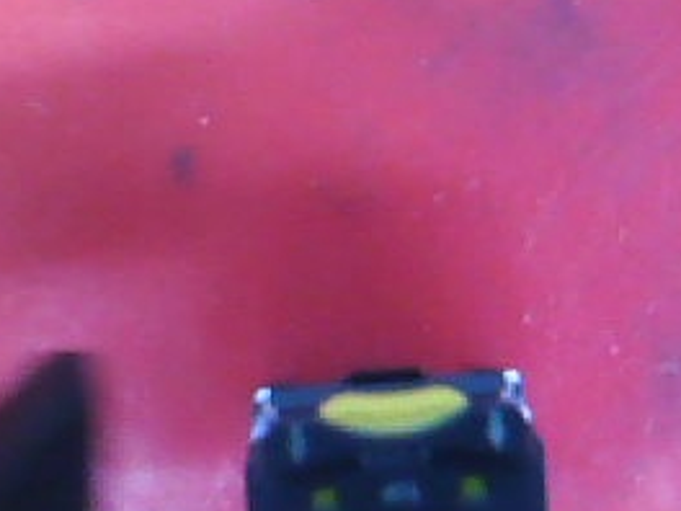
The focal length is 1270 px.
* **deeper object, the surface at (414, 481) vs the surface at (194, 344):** The surface at (194, 344)
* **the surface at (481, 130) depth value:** 16.7 centimetres
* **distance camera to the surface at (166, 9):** 16.5 centimetres
